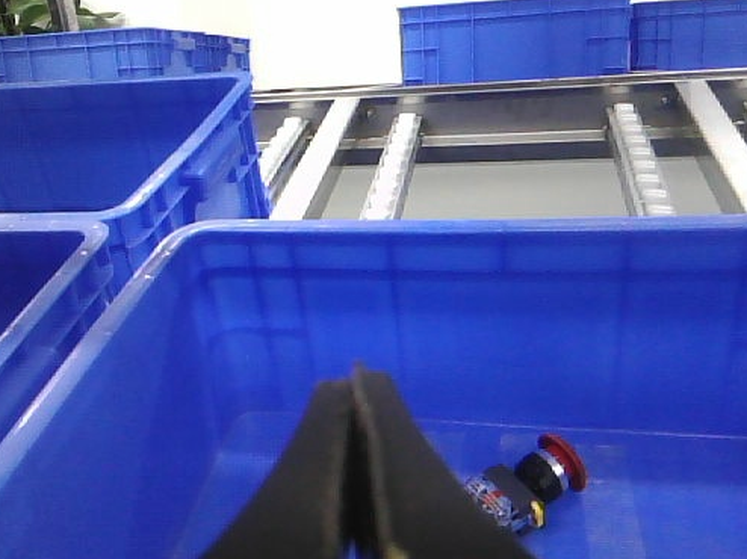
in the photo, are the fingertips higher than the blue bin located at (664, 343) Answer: No.
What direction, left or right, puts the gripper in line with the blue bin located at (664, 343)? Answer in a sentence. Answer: Relative to the end effector, the blue bin located at (664, 343) falls on the right.
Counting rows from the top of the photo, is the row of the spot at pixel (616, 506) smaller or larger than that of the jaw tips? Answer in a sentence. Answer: The row number is larger for the spot at pixel (616, 506).
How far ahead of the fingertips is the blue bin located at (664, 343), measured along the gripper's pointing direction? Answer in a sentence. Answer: In the gripper's forward direction, the gap from the tips to the blue bin located at (664, 343) measures 31.3 centimetres.
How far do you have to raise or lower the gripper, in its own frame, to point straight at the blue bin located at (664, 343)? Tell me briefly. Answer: You'd move 15.8 centimetres down.
